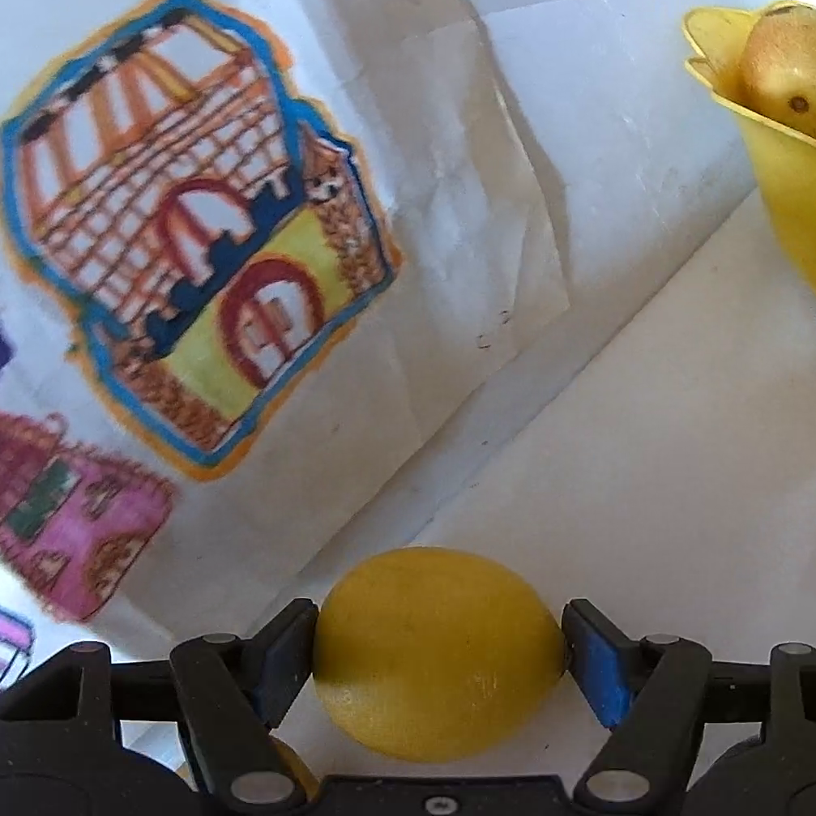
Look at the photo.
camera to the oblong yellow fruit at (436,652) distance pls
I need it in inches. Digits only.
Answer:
4.4
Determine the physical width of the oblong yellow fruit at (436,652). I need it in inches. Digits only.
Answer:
2.1
